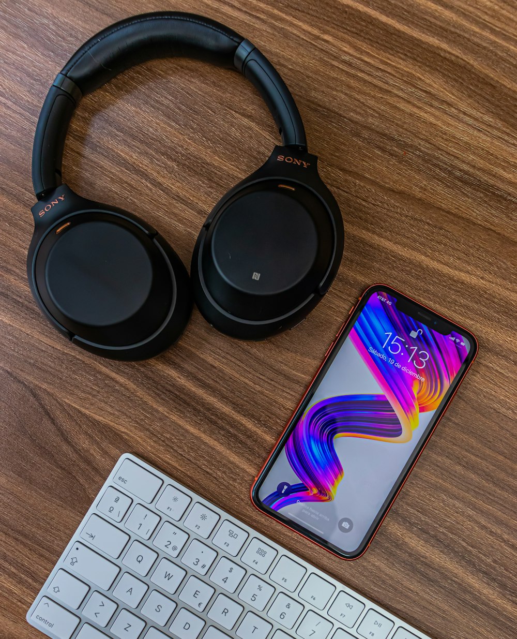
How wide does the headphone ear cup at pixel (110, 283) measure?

7.4 centimeters

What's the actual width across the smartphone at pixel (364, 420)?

8.0 centimeters

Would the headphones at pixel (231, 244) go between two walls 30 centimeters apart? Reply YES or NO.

YES

